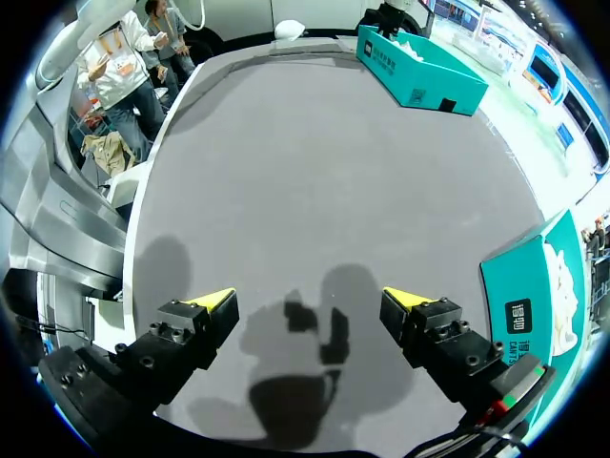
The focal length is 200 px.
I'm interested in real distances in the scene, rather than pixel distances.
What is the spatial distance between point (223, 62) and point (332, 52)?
0.443 meters

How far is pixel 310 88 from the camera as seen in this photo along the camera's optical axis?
443 mm

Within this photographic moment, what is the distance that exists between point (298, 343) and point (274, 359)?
0.040m

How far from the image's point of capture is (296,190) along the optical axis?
0.313 metres

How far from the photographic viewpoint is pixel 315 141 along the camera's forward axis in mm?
356

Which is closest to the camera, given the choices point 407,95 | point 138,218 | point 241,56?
point 138,218

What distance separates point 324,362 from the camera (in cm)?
21.0

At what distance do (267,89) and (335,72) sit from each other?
0.217 metres

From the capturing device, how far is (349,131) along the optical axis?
0.368 metres

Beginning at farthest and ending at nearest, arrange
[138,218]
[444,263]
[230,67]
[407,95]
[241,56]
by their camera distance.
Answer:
[241,56] → [230,67] → [407,95] → [138,218] → [444,263]

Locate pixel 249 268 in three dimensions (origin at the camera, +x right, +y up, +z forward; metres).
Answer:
(-0.082, -0.067, 0.264)

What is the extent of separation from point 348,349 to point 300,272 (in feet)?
0.402

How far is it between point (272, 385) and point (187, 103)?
71.1 centimetres

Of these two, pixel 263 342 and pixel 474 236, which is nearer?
pixel 263 342

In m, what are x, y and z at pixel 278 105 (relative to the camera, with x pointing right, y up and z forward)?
(-0.070, 0.263, 0.411)

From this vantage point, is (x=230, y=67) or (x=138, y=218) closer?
(x=138, y=218)

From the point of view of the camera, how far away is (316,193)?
1.016 feet

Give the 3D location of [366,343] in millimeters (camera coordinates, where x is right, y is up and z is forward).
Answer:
(74, -160, 218)

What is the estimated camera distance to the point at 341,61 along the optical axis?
0.531m

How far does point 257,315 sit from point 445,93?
24.72 inches

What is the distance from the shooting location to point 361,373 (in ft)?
0.656

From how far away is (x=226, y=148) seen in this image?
14.12 inches
